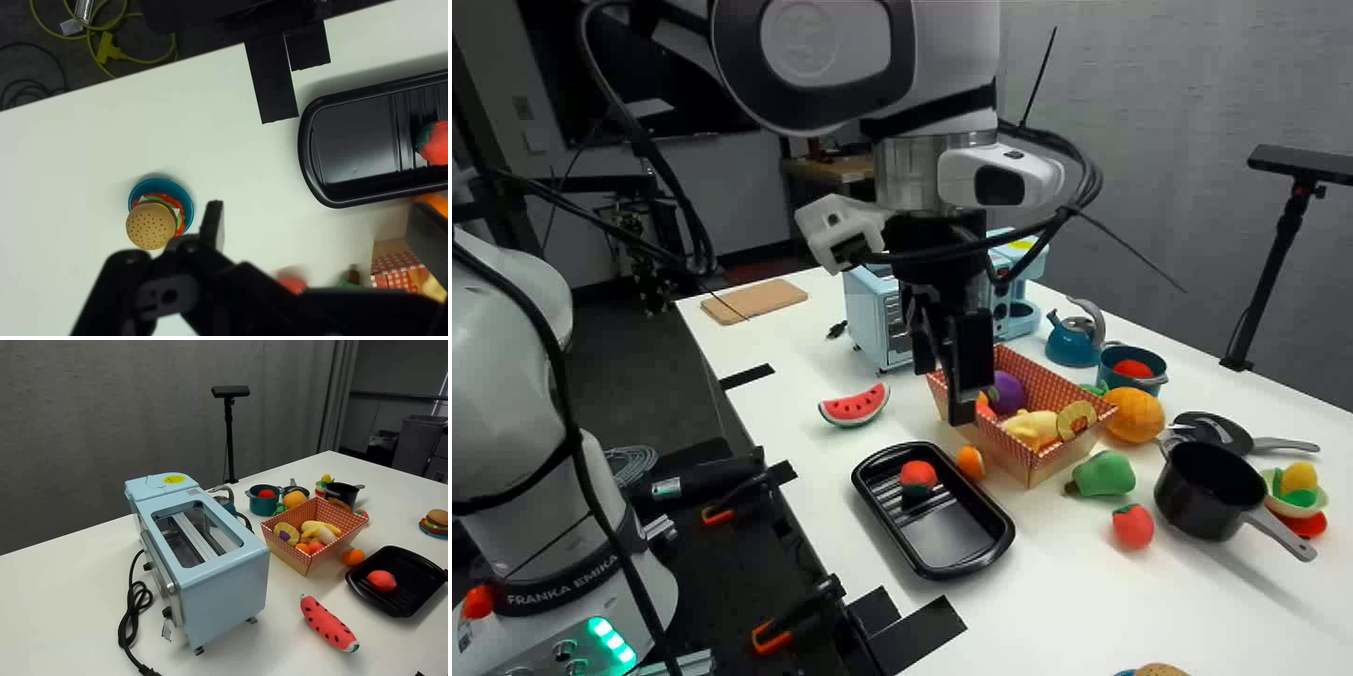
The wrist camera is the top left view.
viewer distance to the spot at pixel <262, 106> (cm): 45.0
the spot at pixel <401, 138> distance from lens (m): 0.433
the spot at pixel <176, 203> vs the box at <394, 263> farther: spot at pixel <176, 203>
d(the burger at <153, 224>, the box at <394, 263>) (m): 0.314
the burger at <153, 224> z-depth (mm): 469
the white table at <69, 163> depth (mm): 528
